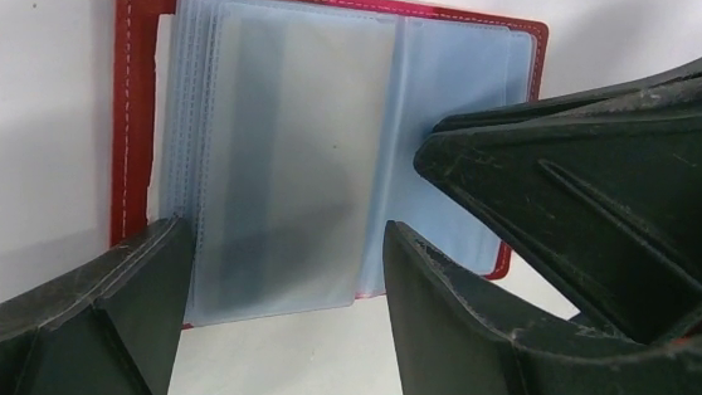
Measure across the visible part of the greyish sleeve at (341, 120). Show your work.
Real size ≈ 9.8 cm
Opposite edges: (318, 310), (356, 10)
Apparent size = sqrt((356 - 318)^2 + (310 - 10)^2) = 302 px
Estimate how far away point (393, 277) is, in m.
0.13
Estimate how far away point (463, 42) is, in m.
0.18
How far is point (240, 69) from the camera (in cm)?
14.6
